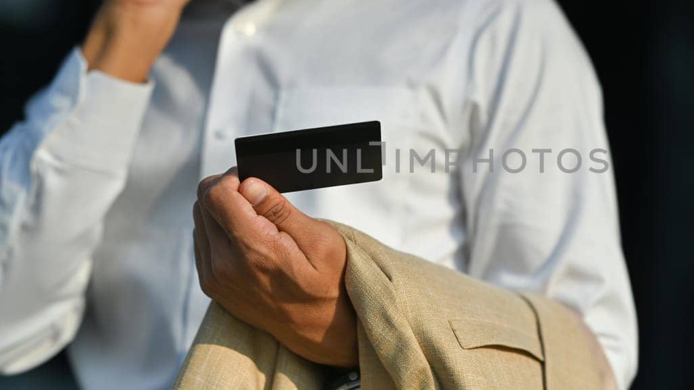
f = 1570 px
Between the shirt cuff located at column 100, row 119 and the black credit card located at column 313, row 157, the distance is 30.6 centimeters.
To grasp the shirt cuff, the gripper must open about 6.8 centimeters.
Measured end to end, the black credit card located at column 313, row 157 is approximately 8.2 centimeters.
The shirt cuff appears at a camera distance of 113.8 centimeters.
